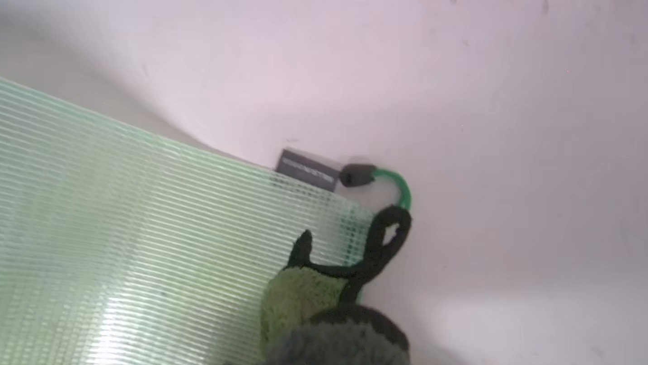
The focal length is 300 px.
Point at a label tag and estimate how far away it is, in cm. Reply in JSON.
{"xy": [298, 167], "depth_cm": 17.0}
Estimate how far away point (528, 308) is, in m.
0.159
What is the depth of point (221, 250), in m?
0.164
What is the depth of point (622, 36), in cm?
17.3
